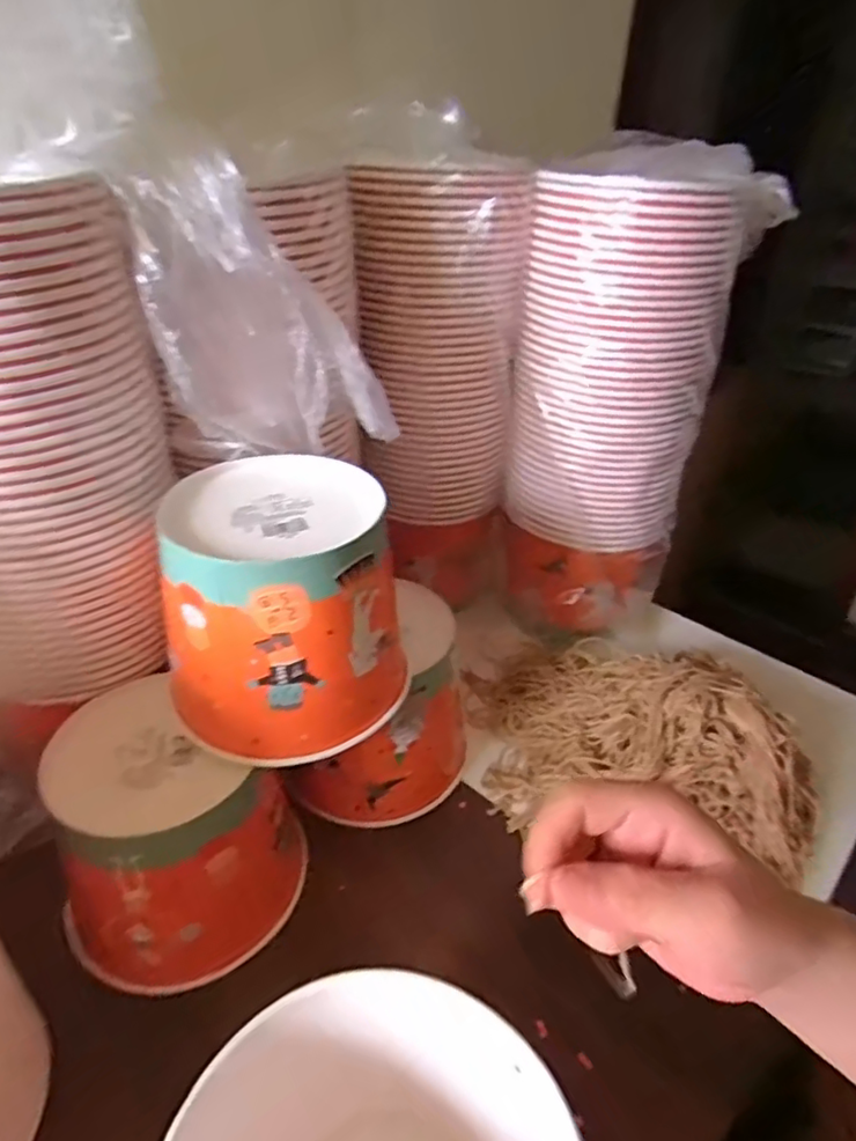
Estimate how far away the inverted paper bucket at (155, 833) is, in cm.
45.0
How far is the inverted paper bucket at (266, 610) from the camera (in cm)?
43.7
